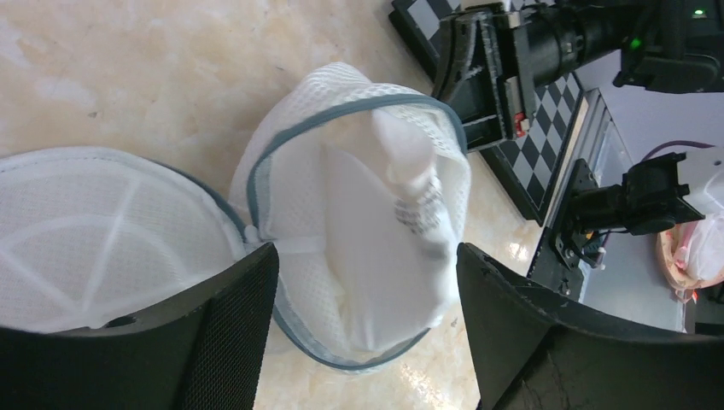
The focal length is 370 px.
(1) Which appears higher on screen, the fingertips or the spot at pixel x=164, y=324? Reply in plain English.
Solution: In the 2D image, the fingertips appear higher than the spot at pixel x=164, y=324.
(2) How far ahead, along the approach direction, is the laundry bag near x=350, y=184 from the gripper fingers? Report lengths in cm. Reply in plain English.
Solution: Around 4.6 cm forward.
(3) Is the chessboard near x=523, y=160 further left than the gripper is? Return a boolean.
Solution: False
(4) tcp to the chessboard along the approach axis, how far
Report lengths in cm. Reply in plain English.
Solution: 25.8 cm or so.
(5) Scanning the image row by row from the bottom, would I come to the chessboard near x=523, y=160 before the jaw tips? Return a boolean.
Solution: False.
